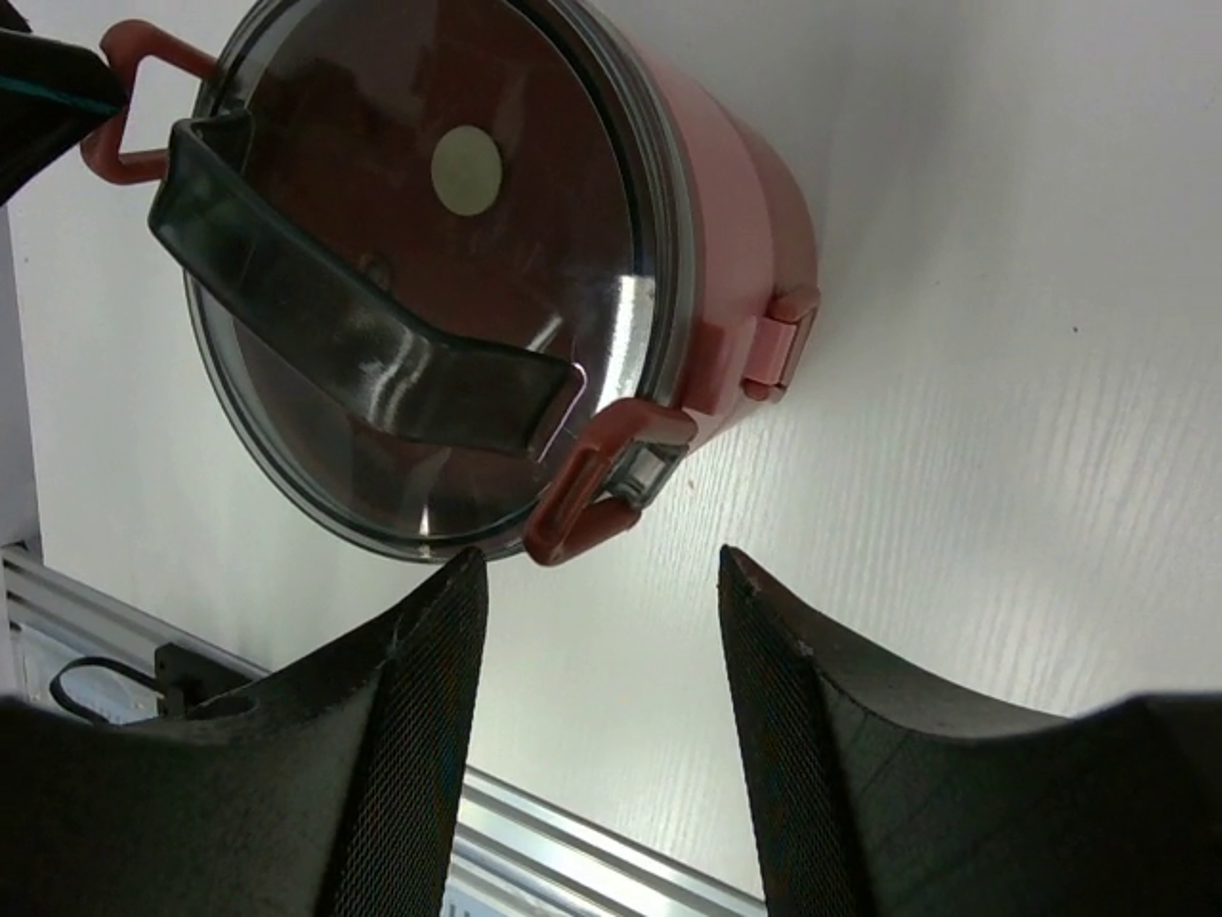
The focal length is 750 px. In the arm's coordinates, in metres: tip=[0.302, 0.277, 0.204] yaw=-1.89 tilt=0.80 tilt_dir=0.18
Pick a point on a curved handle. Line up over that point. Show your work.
Curved handle: at (134, 39)
Going straight down, the gripper lands at: (624, 547)
Offset right in the picture: about -0.111 m
Offset up in the picture: about 0.112 m
Picture right, in the arm's axes = (cos(yaw), sin(yaw)) = (cos(-1.89), sin(-1.89)) = (-0.314, -0.949)
Picture up, in the arm's axes = (-sin(yaw), cos(yaw)) = (0.949, -0.314)
Move = offset right * picture right + offset up * picture up = -0.111 * (-0.314, -0.949) + 0.112 * (0.949, -0.314) = (0.141, 0.070) m
Target = tip + move = (0.302, 0.277) + (0.141, 0.070) = (0.443, 0.347) m
Length of the move = sqrt(0.141^2 + 0.070^2) = 0.157 m
Lined up before the move (within 0.02 m)? 0.157 >= 0.02, so no
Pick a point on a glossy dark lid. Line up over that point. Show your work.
Glossy dark lid: at (434, 157)
Going straight down, the gripper lands at: (624, 547)
Offset right in the picture: about -0.059 m
Offset up in the picture: about 0.088 m
Picture right, in the arm's axes = (cos(yaw), sin(yaw)) = (cos(-1.89), sin(-1.89)) = (-0.314, -0.949)
Picture up, in the arm's axes = (-sin(yaw), cos(yaw)) = (0.949, -0.314)
Move = offset right * picture right + offset up * picture up = -0.059 * (-0.314, -0.949) + 0.088 * (0.949, -0.314) = (0.102, 0.028) m
Target = tip + move = (0.302, 0.277) + (0.102, 0.028) = (0.404, 0.305) m
Length of the move = sqrt(0.102^2 + 0.028^2) = 0.106 m
Lined up before the move (within 0.02 m)? 0.106 >= 0.02, so no
